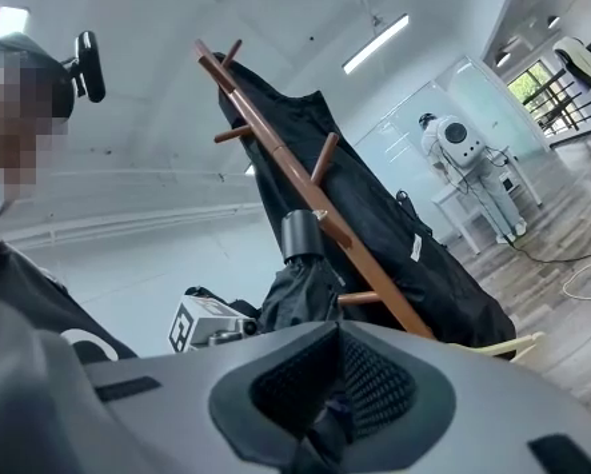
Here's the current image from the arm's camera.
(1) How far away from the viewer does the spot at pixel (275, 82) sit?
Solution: around 2.853 m
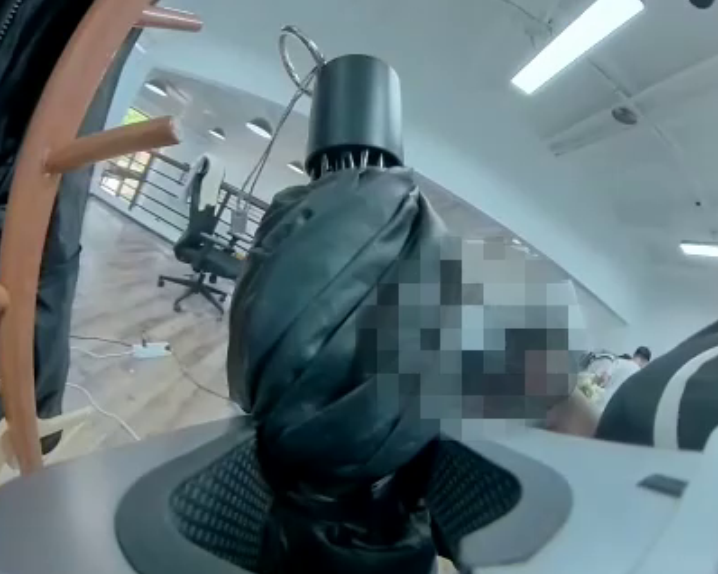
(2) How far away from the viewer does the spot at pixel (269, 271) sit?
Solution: around 0.086 m
